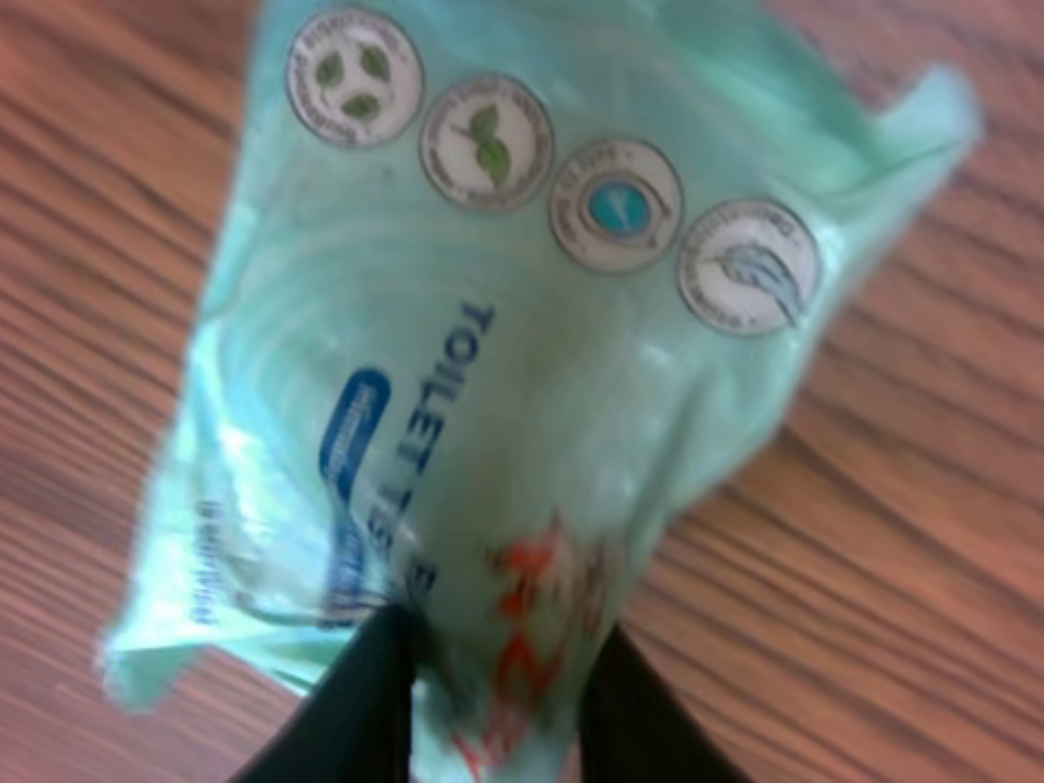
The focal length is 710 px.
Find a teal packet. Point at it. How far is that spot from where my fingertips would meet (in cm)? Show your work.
Where the fingertips would meet: pixel (512, 647), depth ~ 9.5 cm
Teal packet: pixel (575, 196), depth ~ 8.4 cm
Ahead = object depth - fingertip depth = 8.4 - 9.5 = -1.1 cm
Right of the fingertips ~ 0.8 cm
Down from the fingertips ~ -5.8 cm
Straight-line distance = sqrt(ahead**2 + right**2 + down**2) = sqrt((-1.1)**2 + 0.8**2 + (-5.8)**2) = 6.0 cm
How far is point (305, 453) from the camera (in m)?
0.092
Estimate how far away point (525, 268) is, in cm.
8.5
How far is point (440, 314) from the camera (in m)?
0.086
